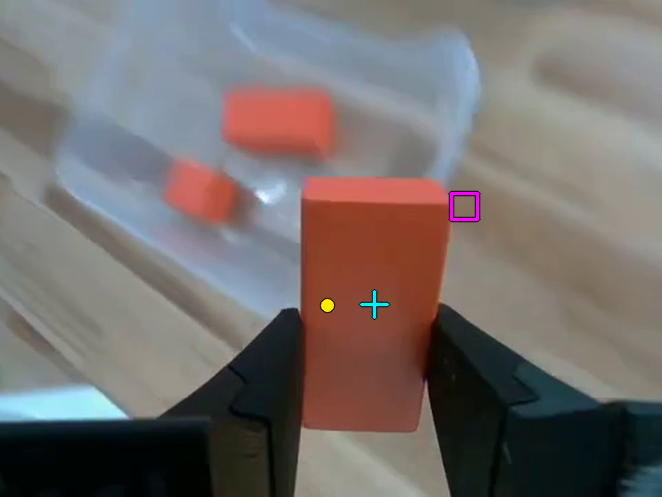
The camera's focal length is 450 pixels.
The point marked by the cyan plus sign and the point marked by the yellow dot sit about 1.0 centimetres from each other.
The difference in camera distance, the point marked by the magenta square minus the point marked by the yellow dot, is 16.1 centimetres.
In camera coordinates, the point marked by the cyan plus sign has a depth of 9.6 centimetres.
